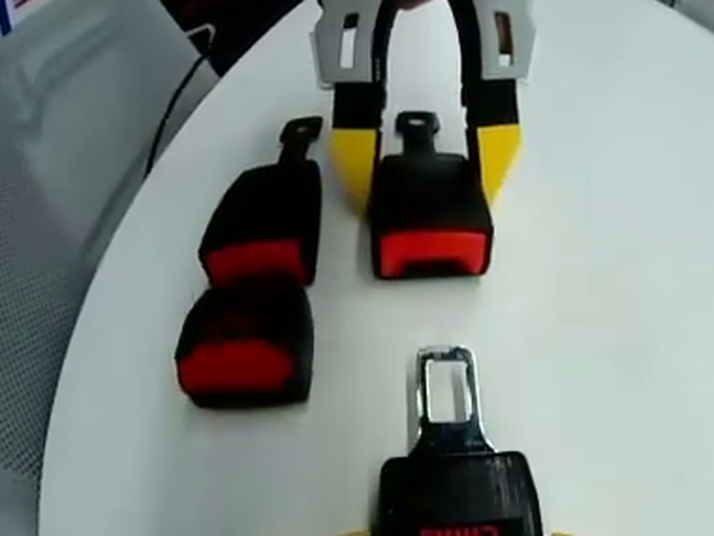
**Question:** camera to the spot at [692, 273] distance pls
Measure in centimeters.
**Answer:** 16.4 centimeters

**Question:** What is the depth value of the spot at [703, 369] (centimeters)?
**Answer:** 12.9 centimeters

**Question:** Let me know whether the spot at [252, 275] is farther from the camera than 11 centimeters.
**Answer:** Yes

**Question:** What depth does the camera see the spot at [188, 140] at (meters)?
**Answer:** 0.305 meters

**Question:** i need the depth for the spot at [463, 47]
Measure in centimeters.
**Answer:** 17.1 centimeters

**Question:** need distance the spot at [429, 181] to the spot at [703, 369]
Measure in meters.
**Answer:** 0.161 meters

